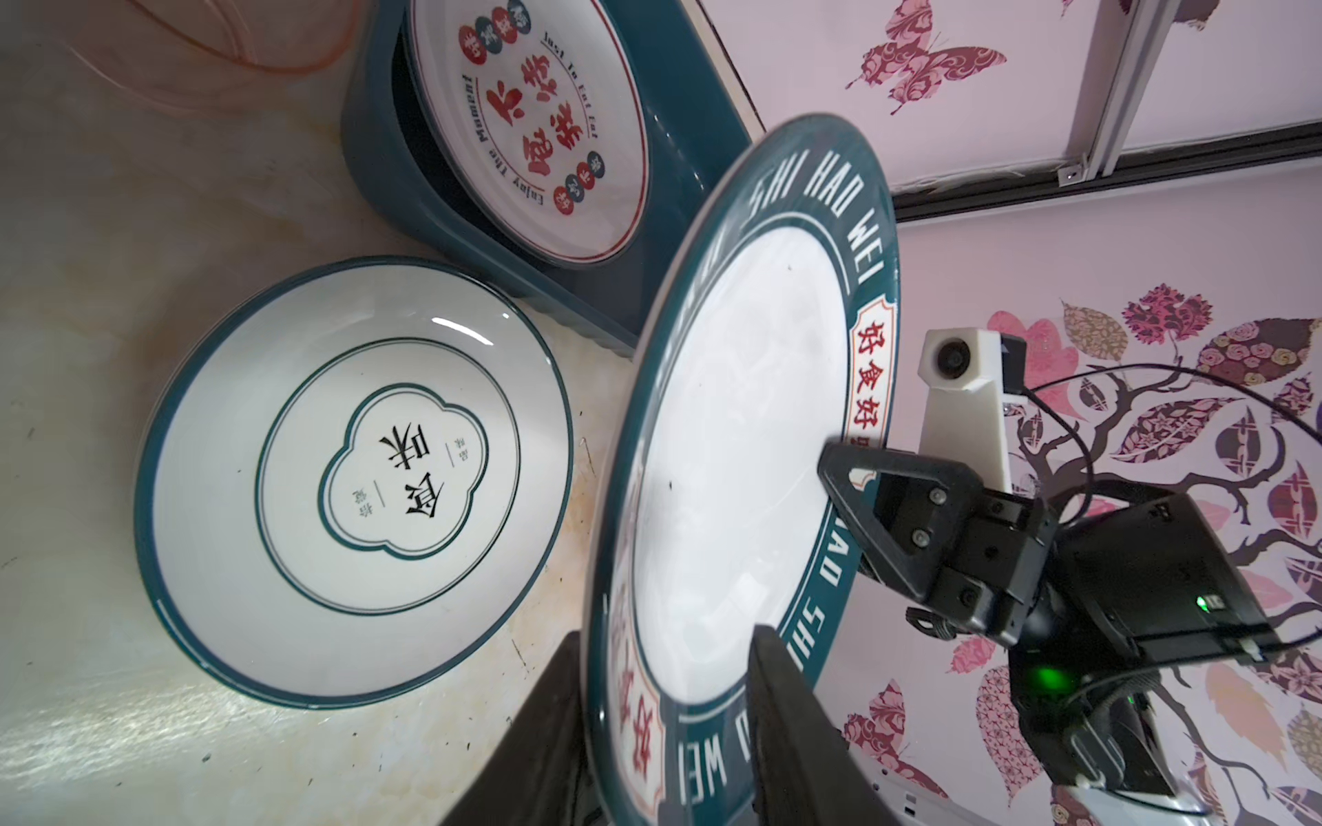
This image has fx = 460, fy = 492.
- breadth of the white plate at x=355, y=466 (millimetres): 195
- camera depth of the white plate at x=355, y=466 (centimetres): 22.3
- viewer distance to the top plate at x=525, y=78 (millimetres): 296
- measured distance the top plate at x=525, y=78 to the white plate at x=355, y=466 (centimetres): 24.1
